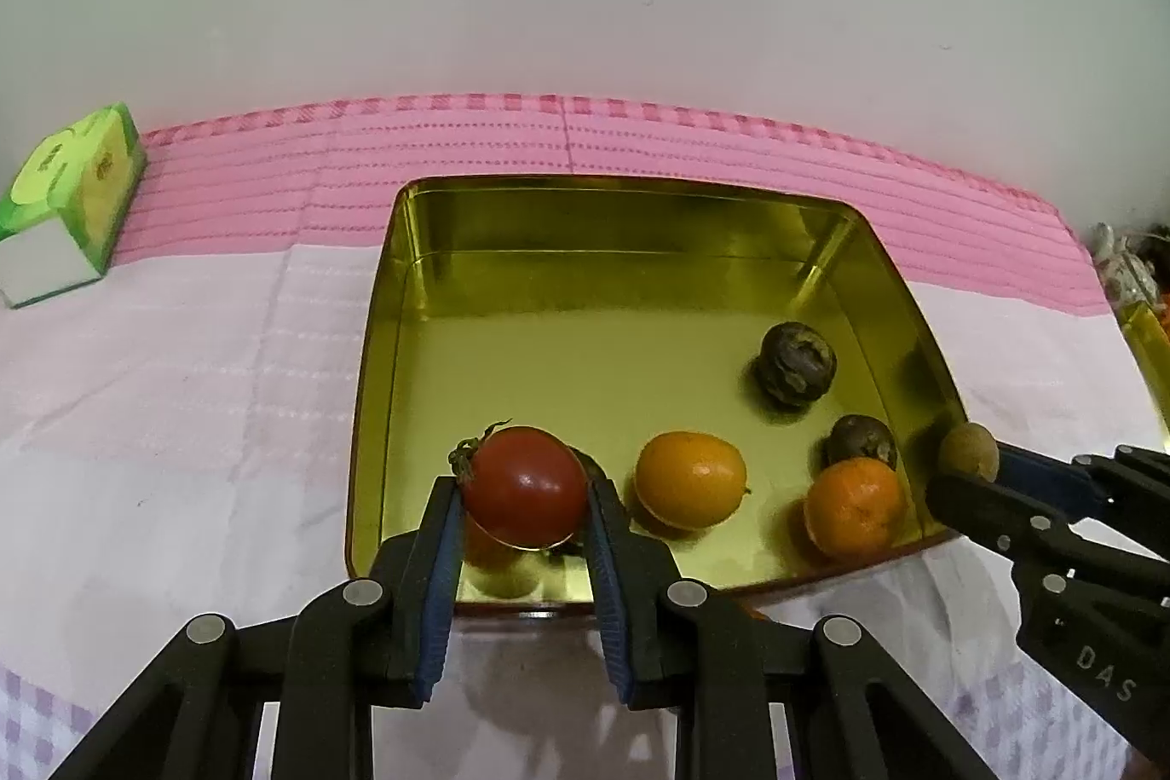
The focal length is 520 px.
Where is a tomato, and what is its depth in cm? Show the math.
Position in the image: (521, 481)
Edges: (490, 427), (555, 544)
Apparent size = sqrt((555 - 490)**2 + (544 - 427)**2) = 134 px
Actual size ~ 3.0 cm
Depth = focal length * actual size / apparent size = 520 * 3.0 / 134 = 11.6 cm
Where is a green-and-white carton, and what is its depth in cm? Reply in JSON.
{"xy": [100, 170], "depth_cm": 24.4}
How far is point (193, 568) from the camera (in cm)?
16.3
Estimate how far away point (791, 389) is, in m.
0.204
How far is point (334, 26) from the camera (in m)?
0.299
